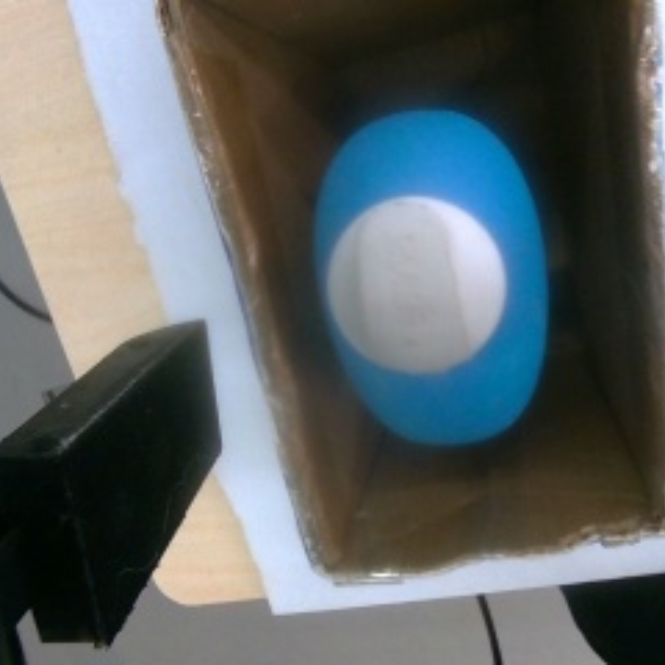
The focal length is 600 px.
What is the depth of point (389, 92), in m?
0.277
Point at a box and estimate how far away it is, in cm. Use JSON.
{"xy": [635, 278], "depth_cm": 13.9}
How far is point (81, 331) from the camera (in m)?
0.358
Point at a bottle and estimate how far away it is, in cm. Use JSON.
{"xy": [430, 295], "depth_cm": 10.4}
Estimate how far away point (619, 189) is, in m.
0.145
